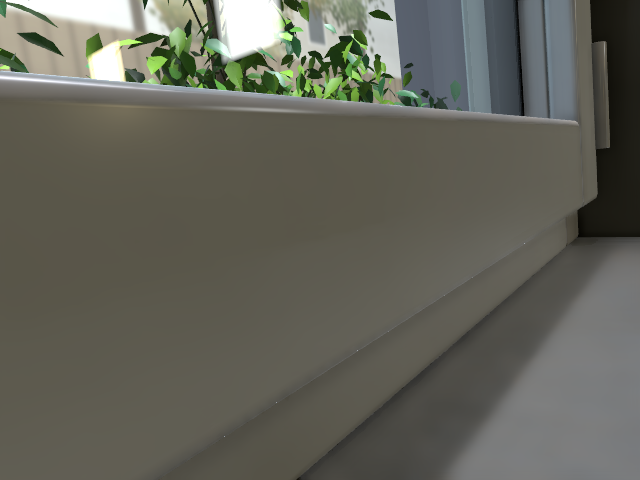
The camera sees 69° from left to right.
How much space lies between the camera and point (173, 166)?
7.2 cm

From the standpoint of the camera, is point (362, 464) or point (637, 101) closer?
point (362, 464)

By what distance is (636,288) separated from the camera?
26.0cm

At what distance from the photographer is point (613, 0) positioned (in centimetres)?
37.8

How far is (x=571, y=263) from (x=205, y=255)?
1.065 ft

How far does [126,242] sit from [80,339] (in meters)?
0.01

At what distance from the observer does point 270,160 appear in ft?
0.29

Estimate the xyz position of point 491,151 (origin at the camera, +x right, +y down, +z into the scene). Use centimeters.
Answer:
(6.7, -3.5, 18.3)

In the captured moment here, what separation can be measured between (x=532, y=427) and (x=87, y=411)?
0.420 ft

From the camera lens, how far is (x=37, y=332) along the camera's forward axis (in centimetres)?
5.7

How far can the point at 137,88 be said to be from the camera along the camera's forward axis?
6.9cm

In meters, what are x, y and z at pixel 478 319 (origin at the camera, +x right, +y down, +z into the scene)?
(0.078, 0.039, 0.230)

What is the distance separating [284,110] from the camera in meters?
0.09

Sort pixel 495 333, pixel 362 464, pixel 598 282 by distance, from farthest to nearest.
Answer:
pixel 598 282, pixel 495 333, pixel 362 464

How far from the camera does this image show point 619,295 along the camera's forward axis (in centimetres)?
25.1

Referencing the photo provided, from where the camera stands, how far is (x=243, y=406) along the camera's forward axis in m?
0.08

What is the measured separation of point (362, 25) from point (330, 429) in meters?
3.38

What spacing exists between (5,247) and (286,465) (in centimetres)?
9.4

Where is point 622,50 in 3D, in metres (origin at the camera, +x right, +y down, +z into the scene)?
(0.247, -0.155, 0.380)

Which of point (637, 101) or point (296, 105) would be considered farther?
point (637, 101)

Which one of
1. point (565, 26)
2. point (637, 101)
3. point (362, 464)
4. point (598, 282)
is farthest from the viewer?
point (637, 101)

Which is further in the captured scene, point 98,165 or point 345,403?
point 345,403

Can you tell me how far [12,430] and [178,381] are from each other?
0.89 inches
